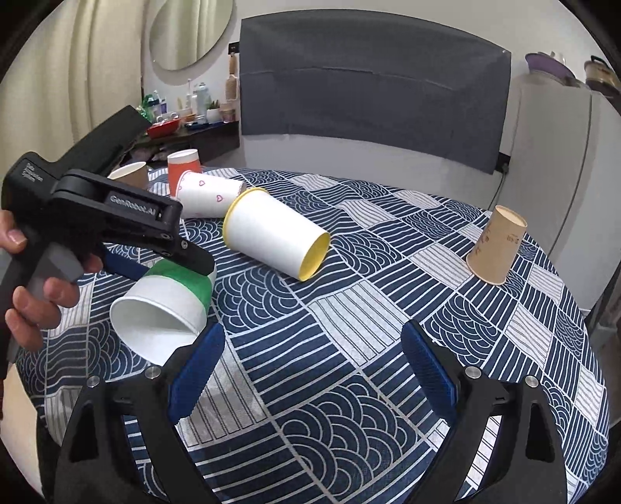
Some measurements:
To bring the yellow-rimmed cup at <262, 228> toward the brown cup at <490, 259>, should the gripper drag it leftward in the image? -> no
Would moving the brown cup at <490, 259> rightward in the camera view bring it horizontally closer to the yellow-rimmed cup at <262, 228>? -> no
